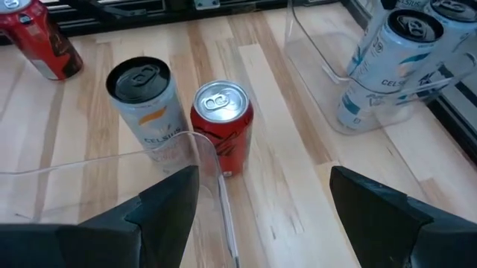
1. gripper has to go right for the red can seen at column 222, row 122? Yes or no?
no
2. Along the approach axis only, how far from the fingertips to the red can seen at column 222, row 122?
12.0 centimetres
